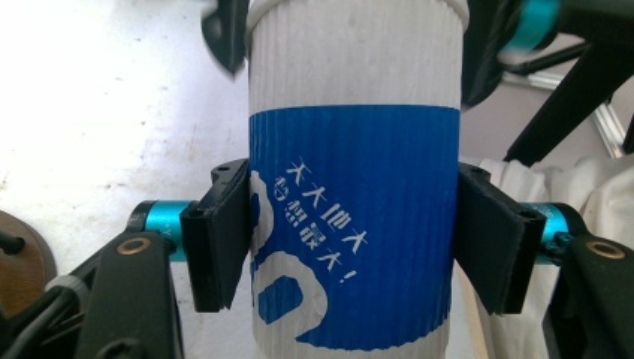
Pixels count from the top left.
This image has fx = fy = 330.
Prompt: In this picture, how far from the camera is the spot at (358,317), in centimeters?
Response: It's roughly 7.3 centimeters from the lens.

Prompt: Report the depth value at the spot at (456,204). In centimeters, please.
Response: Somewhere near 8.0 centimeters.

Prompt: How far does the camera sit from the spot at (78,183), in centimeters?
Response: That's 18.7 centimeters.

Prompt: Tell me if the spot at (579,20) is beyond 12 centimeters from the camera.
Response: Yes

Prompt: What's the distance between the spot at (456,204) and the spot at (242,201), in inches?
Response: The distance is about 2.1 inches.

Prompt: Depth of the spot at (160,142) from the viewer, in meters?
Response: Roughly 0.206 meters.

